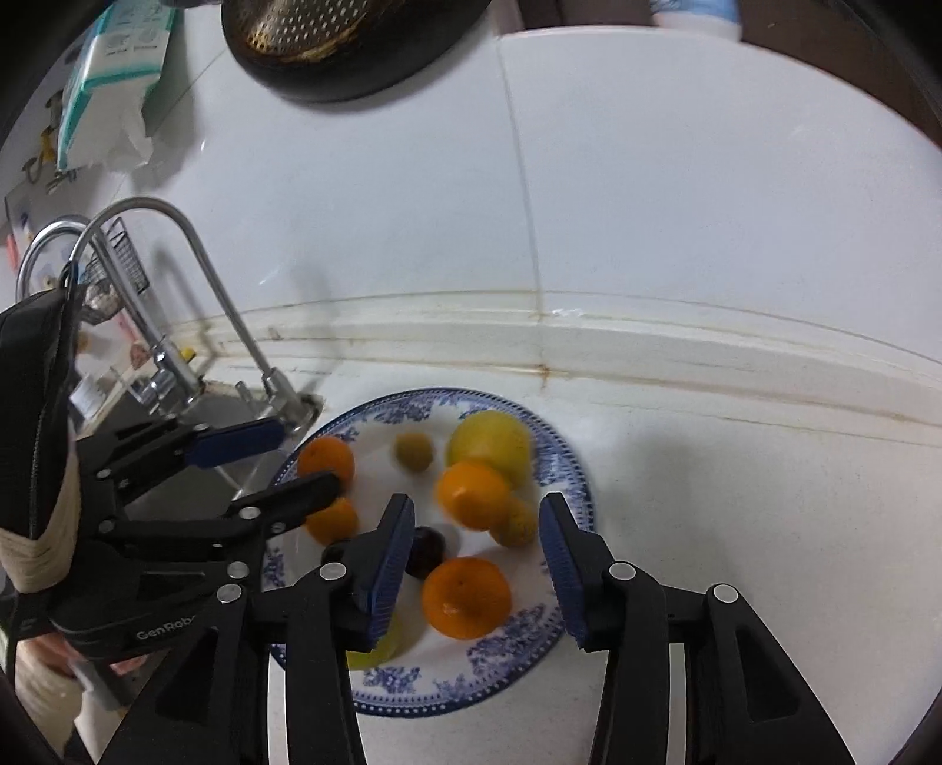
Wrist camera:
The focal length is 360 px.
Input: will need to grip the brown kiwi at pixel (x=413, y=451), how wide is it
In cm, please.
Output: 2.7
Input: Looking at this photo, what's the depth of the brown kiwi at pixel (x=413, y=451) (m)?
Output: 0.222
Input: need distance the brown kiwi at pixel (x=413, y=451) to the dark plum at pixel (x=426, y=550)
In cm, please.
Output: 7.0
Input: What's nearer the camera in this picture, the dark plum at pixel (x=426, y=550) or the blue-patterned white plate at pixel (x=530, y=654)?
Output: blue-patterned white plate
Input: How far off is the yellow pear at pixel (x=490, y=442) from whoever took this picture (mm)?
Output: 180
